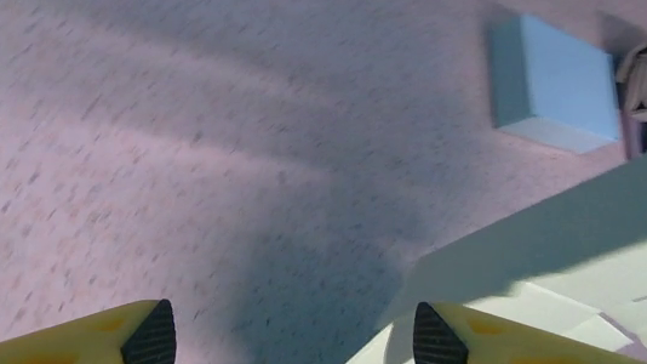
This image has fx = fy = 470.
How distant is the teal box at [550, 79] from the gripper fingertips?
17.4 inches
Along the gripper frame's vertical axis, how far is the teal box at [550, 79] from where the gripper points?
down by 2.7 inches
